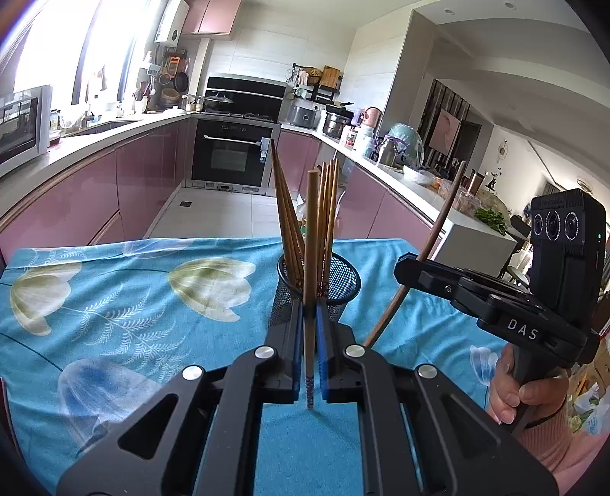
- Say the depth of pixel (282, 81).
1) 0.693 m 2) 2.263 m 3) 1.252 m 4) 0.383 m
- 2
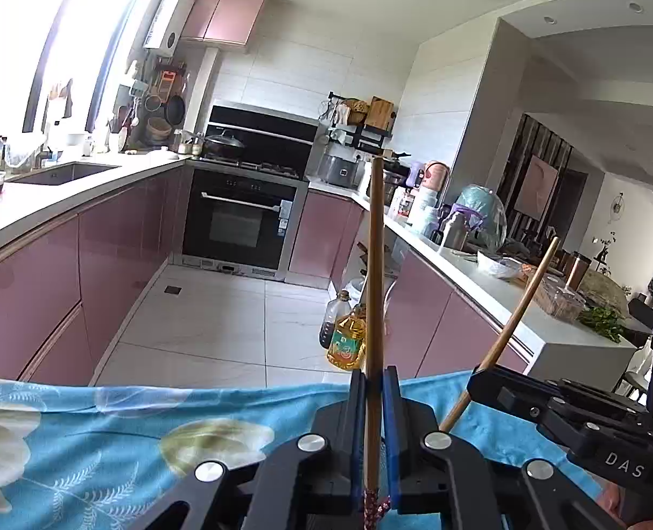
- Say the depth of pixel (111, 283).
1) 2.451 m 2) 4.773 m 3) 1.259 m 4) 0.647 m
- 3
